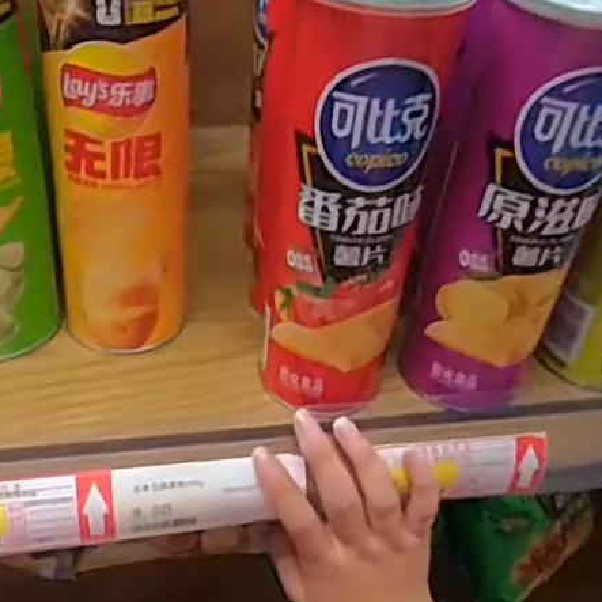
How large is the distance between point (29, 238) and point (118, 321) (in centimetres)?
6.4

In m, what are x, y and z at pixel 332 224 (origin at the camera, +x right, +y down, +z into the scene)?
(0.013, -0.032, 0.329)

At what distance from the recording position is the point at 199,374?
42.1 cm

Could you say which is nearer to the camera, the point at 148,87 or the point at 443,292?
the point at 148,87

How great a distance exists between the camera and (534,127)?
1.020ft

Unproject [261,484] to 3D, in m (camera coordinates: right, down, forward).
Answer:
(-0.019, 0.089, 0.377)

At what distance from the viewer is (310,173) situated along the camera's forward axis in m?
0.32

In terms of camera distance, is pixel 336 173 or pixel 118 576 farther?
pixel 118 576

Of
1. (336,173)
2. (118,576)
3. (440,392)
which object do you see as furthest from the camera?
(118,576)

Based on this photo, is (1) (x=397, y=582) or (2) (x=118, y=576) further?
(2) (x=118, y=576)

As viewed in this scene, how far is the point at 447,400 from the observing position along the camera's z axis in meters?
0.41

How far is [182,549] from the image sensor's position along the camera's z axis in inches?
23.85

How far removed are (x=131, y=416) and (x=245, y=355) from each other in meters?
0.07

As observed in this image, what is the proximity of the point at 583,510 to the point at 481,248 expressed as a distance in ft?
1.15

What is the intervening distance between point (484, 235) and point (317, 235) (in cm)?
7.4

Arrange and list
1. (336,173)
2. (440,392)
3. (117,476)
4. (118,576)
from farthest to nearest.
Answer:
(118,576)
(440,392)
(117,476)
(336,173)

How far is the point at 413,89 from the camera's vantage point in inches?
11.77

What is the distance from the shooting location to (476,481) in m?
0.41

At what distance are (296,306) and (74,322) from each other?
133 millimetres

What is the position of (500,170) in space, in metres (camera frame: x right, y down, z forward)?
(0.082, -0.054, 0.328)

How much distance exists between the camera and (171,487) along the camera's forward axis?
374 millimetres

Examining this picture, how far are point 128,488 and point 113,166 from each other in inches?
5.99

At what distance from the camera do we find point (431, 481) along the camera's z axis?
0.40 meters
